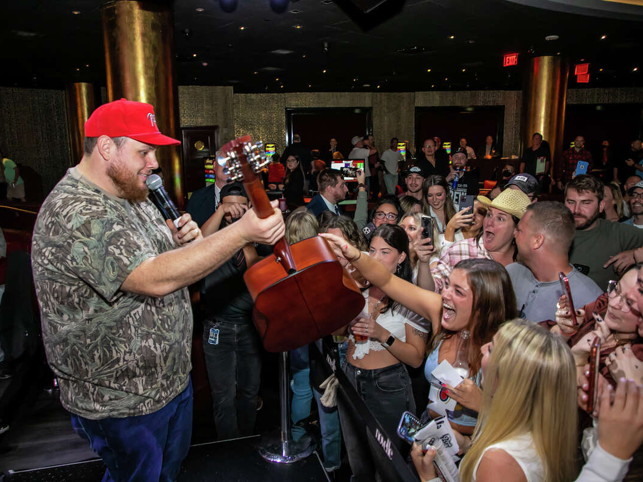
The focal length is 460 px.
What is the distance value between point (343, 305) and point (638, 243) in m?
2.83

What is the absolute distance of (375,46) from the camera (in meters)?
9.39

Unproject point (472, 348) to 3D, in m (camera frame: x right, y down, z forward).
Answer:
(0.64, 0.46, 1.98)

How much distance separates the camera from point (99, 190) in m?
1.71

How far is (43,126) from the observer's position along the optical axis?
45.8 feet

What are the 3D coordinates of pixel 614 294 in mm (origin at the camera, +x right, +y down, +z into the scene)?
(1122, 204, 1803)

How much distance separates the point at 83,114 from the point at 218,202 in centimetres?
1074

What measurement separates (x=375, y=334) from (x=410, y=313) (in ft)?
1.16

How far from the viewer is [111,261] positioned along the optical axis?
1515 mm

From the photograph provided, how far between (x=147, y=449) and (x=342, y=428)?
1073mm

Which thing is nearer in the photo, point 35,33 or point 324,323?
point 324,323

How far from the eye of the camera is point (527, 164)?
9143 mm

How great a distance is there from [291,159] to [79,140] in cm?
714

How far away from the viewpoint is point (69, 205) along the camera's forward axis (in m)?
1.56

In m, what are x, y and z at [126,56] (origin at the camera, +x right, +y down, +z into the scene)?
(-2.20, -2.09, 5.21)

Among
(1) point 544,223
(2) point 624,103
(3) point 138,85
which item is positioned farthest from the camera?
(2) point 624,103

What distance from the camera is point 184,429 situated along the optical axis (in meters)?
2.01

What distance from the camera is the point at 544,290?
2542 millimetres

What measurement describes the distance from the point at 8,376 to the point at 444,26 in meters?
8.06

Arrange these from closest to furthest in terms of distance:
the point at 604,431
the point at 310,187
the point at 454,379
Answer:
the point at 604,431
the point at 454,379
the point at 310,187

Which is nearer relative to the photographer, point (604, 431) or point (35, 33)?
point (604, 431)

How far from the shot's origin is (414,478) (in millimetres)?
1546
